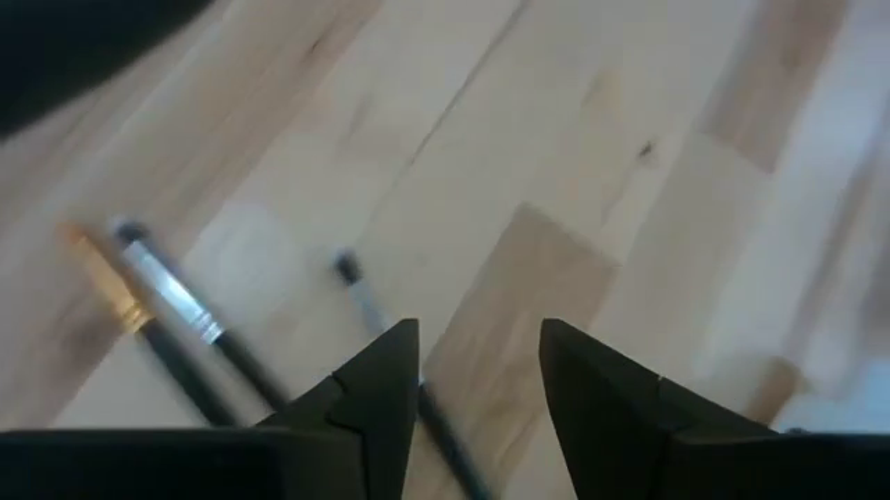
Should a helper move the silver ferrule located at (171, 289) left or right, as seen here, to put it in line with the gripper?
right
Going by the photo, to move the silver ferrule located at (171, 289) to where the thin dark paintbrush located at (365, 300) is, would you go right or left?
right
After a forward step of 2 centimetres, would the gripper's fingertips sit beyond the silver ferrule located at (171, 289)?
No
